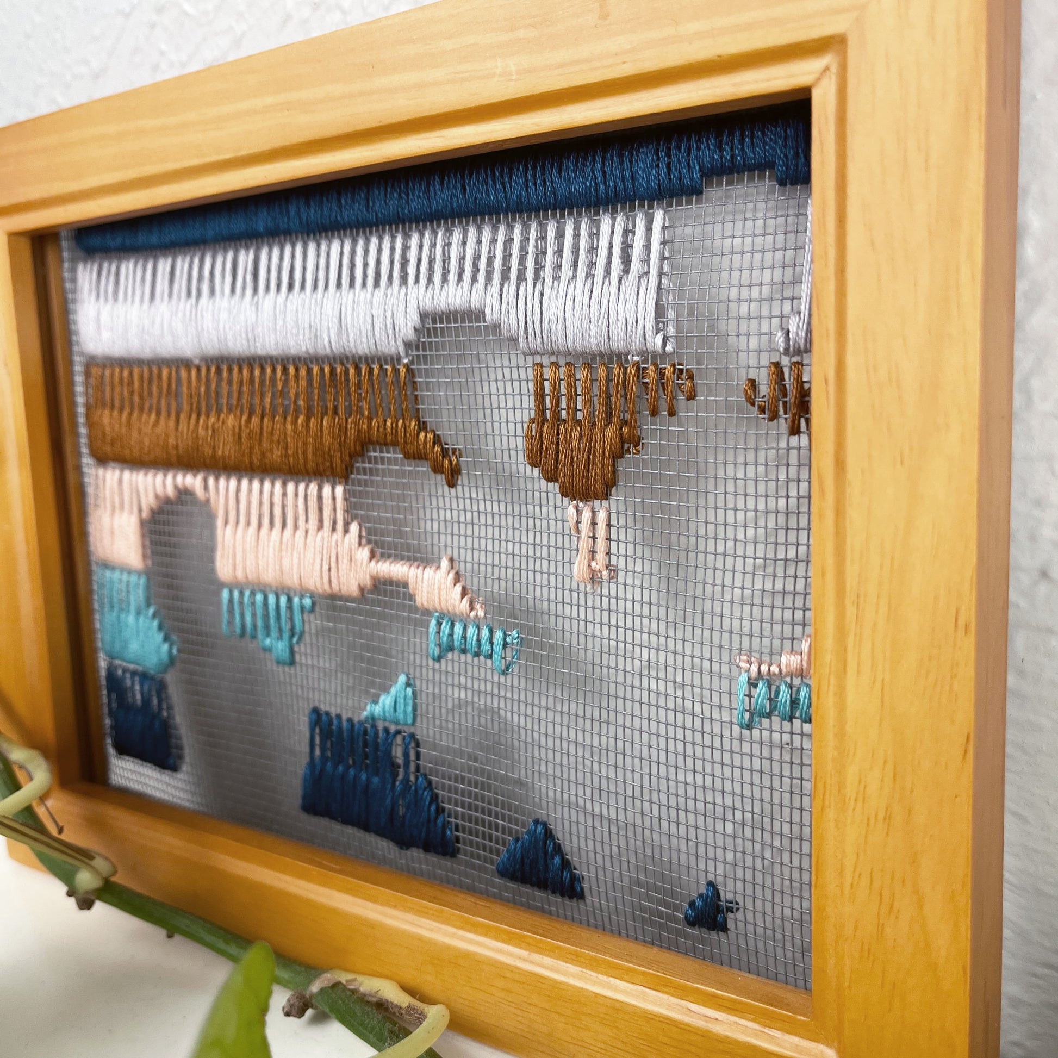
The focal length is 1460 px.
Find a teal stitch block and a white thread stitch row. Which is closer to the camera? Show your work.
Teal stitch block: at (131, 621), depth ≈ 25.3 cm
White thread stitch row: at (386, 289), depth ≈ 21.3 cm
Comparison: 21.3 < 25.3
Closer to the camera: white thread stitch row
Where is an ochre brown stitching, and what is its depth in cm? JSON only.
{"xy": [259, 416], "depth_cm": 22.8}
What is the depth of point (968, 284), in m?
0.165
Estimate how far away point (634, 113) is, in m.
0.180
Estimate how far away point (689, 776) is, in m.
0.203
